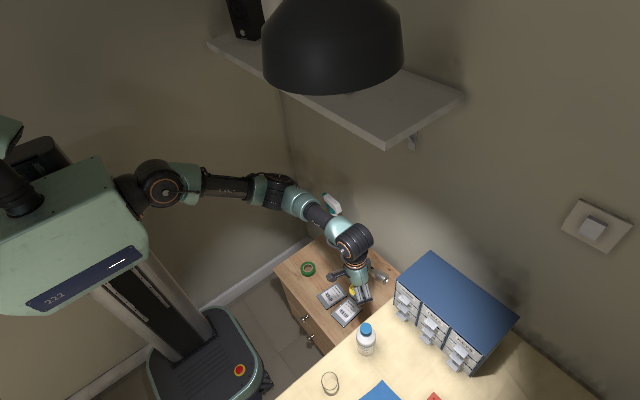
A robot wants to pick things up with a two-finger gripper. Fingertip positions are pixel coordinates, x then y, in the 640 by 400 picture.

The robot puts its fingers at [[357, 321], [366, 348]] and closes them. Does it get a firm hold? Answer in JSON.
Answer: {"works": true}

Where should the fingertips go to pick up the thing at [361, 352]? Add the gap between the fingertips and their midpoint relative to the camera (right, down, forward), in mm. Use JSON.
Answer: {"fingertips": [[351, 338], [379, 328]], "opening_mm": 78, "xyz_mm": [119, 347, 852]}

